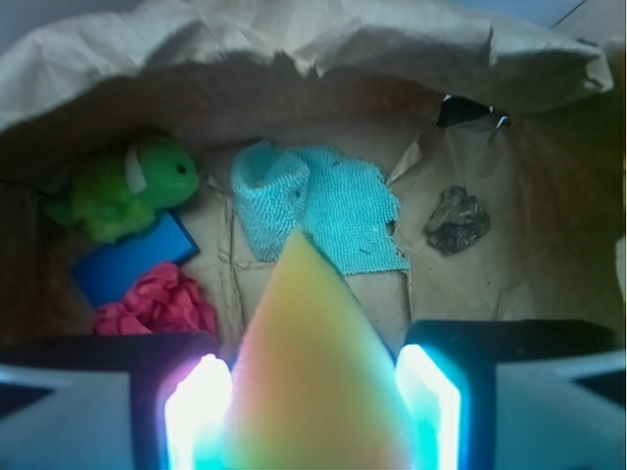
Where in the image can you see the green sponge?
(313, 323)

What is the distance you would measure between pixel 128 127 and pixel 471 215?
188mm

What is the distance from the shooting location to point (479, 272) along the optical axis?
206mm

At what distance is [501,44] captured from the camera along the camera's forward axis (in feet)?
0.31

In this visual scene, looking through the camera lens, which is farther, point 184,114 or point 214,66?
point 184,114

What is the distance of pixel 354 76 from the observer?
165 millimetres

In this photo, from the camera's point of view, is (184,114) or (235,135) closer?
(184,114)

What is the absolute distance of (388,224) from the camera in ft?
0.65

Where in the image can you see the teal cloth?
(338,201)

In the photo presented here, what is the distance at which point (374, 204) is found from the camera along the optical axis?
193 millimetres

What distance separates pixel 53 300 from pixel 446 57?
0.23 metres

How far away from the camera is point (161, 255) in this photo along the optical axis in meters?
0.18

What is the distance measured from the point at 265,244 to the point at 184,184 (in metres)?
0.05

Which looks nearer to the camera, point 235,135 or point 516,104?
point 516,104

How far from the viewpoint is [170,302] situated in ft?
0.55

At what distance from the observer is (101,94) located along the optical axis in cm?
13.2

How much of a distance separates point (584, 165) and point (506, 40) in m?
0.07

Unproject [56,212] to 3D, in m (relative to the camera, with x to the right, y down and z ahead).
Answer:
(-0.126, -0.013, 0.161)

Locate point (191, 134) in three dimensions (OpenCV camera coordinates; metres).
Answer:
(-0.060, -0.058, 0.180)
